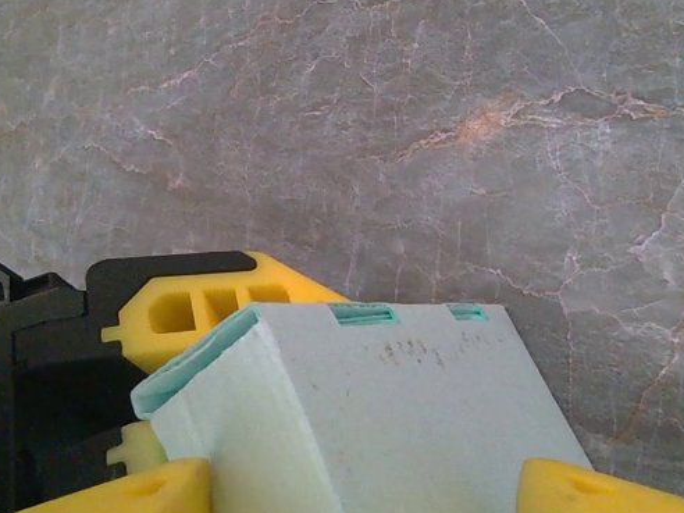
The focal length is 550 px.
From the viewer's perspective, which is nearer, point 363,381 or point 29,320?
point 363,381

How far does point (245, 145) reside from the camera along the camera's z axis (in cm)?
24.3

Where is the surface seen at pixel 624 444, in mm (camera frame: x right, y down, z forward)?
(76, 50, 140)

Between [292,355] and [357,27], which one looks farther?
[357,27]

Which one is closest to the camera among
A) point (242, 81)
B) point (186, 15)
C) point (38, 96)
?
point (242, 81)

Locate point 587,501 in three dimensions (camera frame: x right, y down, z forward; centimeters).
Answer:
(3.4, 3.4, 7.1)

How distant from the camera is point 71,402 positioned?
0.131 meters

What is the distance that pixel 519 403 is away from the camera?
128 mm

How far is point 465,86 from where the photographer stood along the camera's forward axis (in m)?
0.179

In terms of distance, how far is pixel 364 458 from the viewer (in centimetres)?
8.3

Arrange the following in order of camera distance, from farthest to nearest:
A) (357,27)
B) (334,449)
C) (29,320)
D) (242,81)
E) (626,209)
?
1. (242,81)
2. (357,27)
3. (626,209)
4. (29,320)
5. (334,449)

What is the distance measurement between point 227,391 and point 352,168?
0.128 metres

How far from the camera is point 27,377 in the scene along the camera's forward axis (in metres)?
0.119

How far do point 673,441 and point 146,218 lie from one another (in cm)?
24.8

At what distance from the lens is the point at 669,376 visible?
0.443ft

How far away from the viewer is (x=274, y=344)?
0.087 metres

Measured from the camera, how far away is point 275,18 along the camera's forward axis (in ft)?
0.780

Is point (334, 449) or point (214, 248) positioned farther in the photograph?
point (214, 248)

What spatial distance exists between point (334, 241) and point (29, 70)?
0.298m

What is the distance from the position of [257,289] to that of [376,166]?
81mm

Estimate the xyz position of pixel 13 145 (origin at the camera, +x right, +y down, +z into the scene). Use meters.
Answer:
(-0.228, -0.077, 0.390)

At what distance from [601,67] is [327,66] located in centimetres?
10.4

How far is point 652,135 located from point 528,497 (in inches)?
4.19
